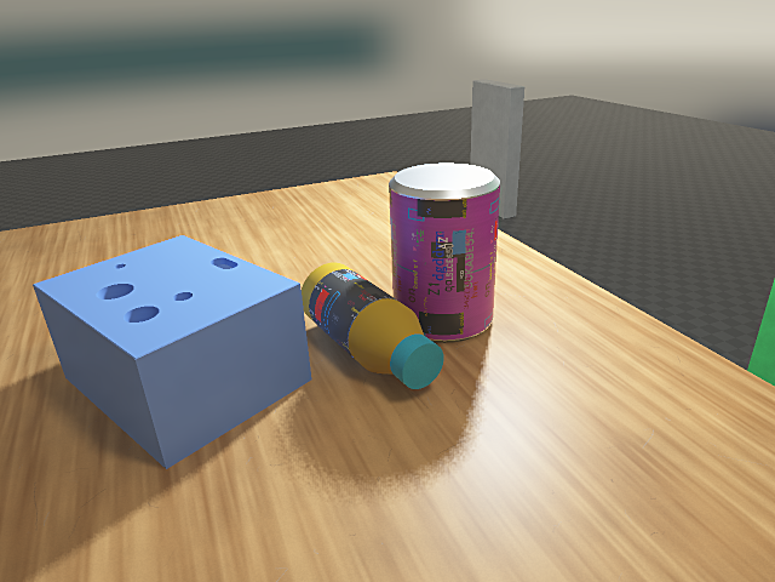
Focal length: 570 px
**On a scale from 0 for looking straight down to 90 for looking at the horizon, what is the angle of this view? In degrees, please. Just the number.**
63

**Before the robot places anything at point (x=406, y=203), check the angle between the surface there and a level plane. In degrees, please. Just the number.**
90

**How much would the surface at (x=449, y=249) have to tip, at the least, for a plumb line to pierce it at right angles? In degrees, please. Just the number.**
90

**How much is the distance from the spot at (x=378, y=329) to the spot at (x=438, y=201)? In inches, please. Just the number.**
3

